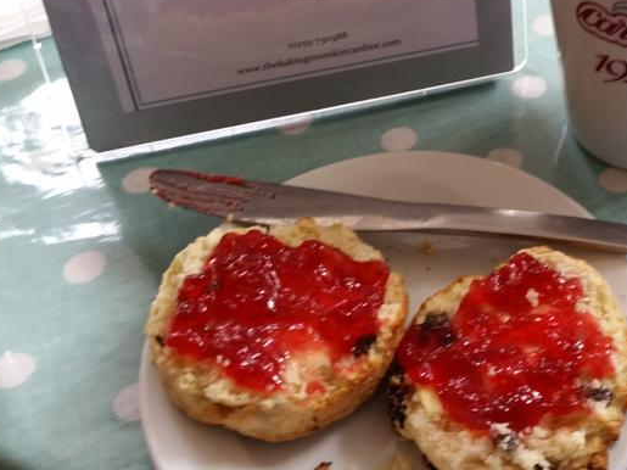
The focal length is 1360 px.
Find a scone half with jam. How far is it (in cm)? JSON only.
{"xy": [276, 326], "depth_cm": 37.3}
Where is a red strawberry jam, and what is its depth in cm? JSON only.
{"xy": [276, 307], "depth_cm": 37.7}
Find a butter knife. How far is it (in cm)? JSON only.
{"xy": [438, 219], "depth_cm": 41.6}
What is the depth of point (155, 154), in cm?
46.1
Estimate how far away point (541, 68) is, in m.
0.493
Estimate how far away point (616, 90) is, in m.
0.426
